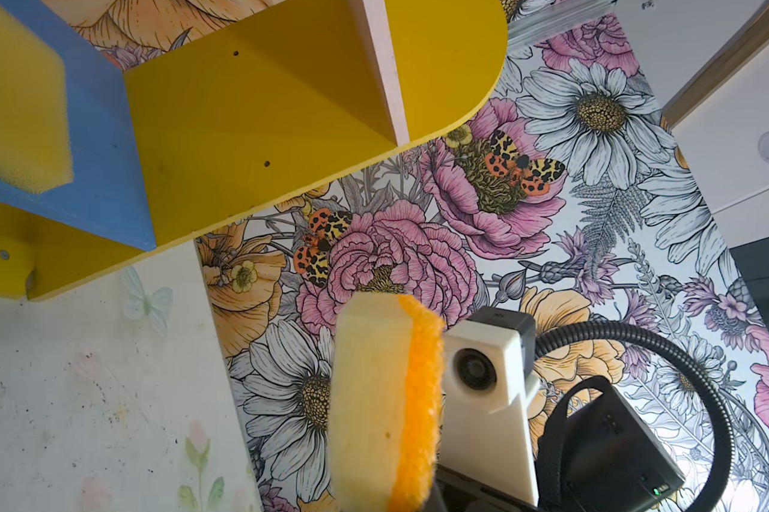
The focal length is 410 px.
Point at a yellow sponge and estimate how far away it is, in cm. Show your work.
Pixel: (366, 464)
Opposite edges: (329, 460), (435, 467)
Size in pixels = √((435 - 329)² + (467 - 460)²) = 106 px
Actual size ≈ 2.1 cm
Depth = focal length · actual size / size in pixels = 410 · 2.1 / 106 = 8.1 cm
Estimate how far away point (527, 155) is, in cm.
81.1
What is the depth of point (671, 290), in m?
0.75
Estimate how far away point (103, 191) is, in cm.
35.2
